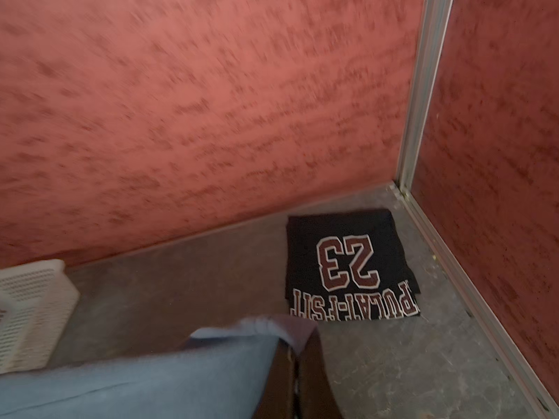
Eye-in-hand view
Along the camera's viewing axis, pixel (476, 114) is 0.359 m out.
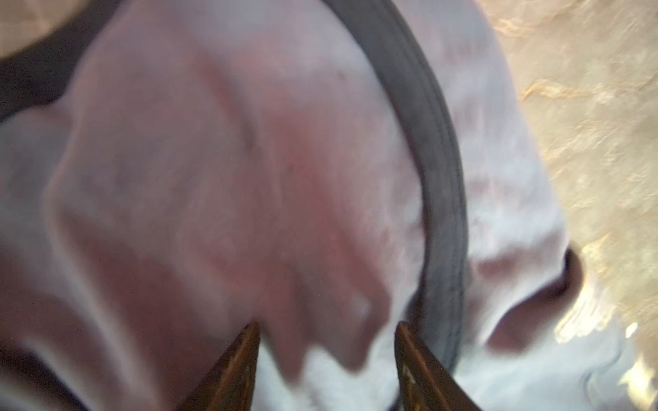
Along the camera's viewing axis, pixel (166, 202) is 0.090 m out.
